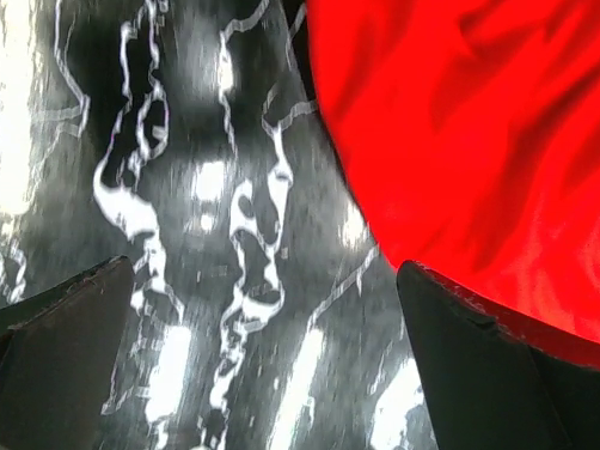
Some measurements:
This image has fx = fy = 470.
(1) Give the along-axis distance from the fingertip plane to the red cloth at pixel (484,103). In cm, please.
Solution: About 6.7 centimetres.
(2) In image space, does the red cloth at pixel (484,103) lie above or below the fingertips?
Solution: Above.
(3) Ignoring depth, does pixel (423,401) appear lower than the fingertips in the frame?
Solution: Yes.
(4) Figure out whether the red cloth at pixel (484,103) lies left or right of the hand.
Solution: Right.
